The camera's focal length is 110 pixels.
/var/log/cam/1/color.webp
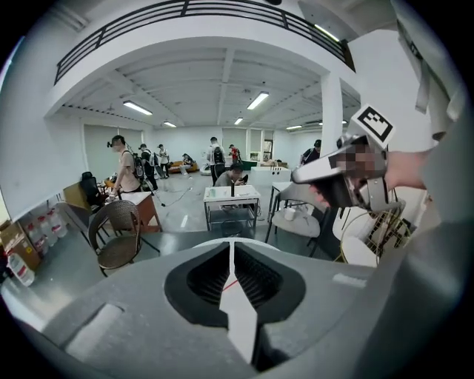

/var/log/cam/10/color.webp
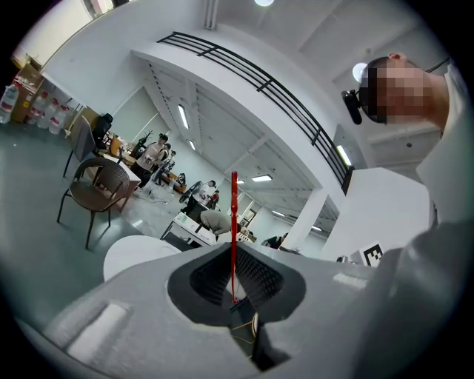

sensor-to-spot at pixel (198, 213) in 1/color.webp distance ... 2.38 meters
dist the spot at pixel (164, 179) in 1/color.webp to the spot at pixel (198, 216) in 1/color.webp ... 3.71 meters
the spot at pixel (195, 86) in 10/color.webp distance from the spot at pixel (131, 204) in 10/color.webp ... 2.98 meters
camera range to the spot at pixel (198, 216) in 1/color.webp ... 2.27 meters
